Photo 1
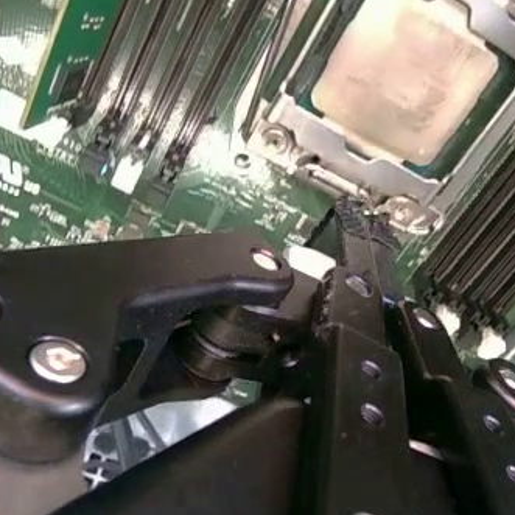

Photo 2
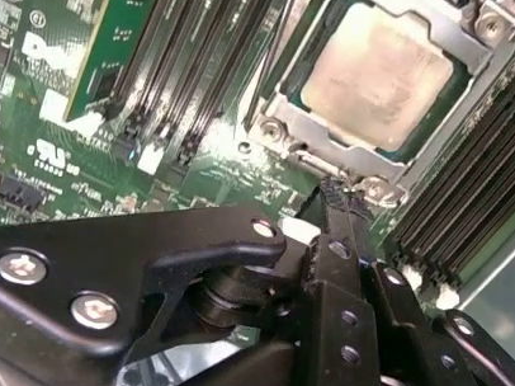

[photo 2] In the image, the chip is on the right.
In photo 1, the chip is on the right.
